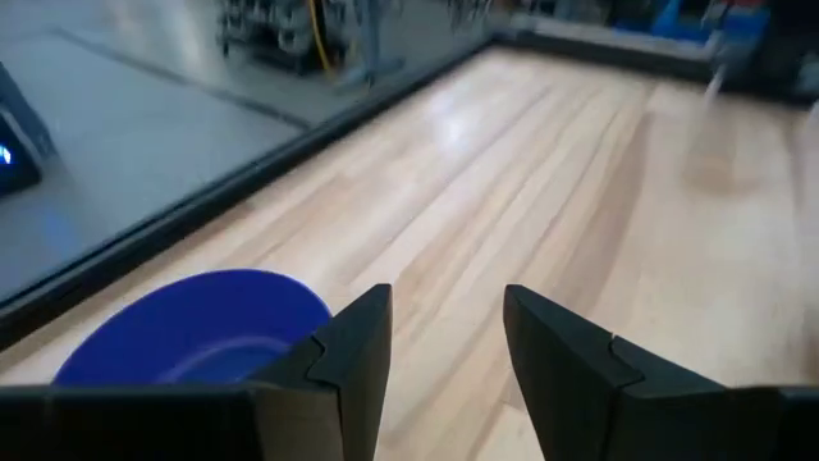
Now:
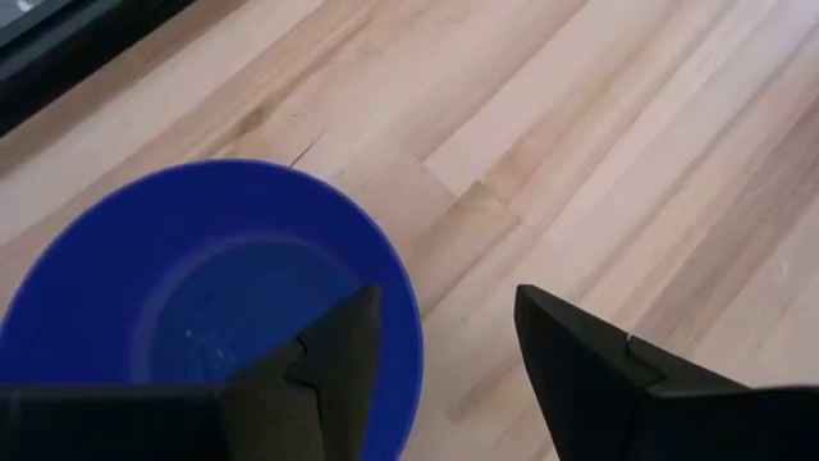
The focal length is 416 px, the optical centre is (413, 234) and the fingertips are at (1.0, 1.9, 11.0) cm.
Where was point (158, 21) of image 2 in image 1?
[174, 241]
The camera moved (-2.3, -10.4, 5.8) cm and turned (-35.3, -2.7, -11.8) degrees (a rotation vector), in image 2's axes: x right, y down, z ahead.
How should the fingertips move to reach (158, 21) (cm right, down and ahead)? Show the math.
In image 1: (174, 241)
Lens distortion: small
Without the rotation = (174, 241) rotated by (35.3, 2.7, 11.8) degrees = (178, -110)
Parallax in y = -110 - 21 = -131 px
Pixels from centre = -110 - 234 = -344 px
Depth = (focal length × move down - pixels from centre × move ahead) / parallax = (416 × (-10.4) - (-344) × 5.8) / (-131) = (-4326.4 - (-1995.2)) / (-131) = -2331.2 / (-131) = 17.8 cm
Right of the camera ≈ -11.1 cm
Down from the camera ≈ -9.3 cm
Offset = (right, down, depth) - fingertips = (-11.1, -9.3, 17.8) - (1.0, 1.9, 11.0) = (-12.1, -11.2, 6.8) cm
Would closing now pinch that exact spot? no
